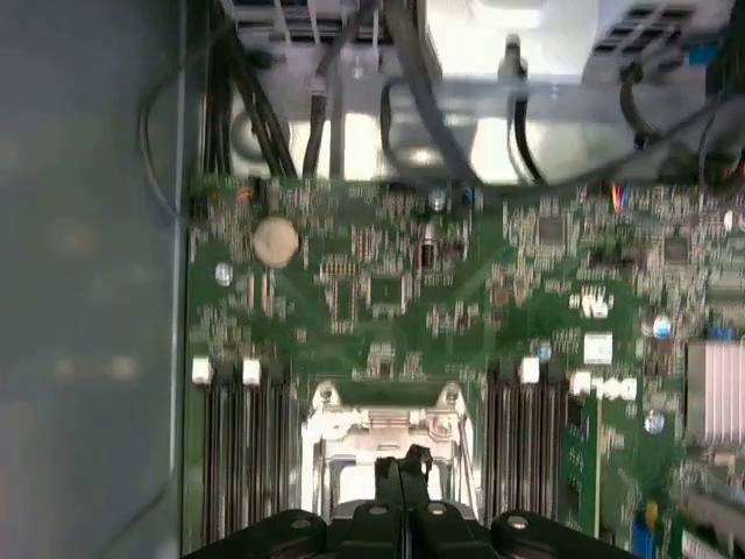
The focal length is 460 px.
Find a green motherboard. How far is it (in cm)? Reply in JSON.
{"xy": [567, 309], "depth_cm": 20.9}
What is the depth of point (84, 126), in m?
0.133
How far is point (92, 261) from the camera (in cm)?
13.9
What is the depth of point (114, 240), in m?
0.151
